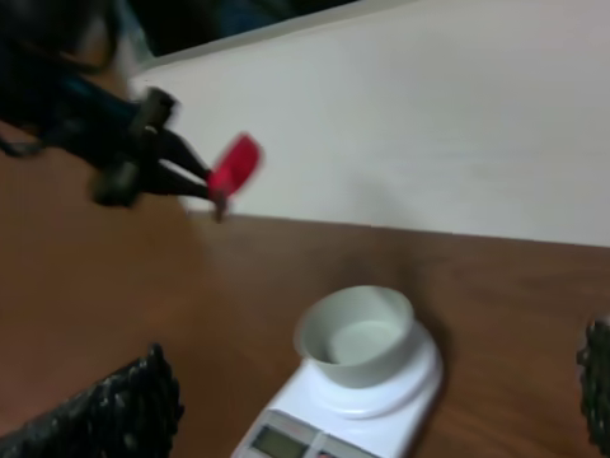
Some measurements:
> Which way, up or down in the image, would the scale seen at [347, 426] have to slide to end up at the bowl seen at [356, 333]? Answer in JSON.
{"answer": "up"}
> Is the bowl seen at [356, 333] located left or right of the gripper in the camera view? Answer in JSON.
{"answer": "left"}
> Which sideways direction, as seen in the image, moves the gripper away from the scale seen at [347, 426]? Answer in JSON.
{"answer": "right"}
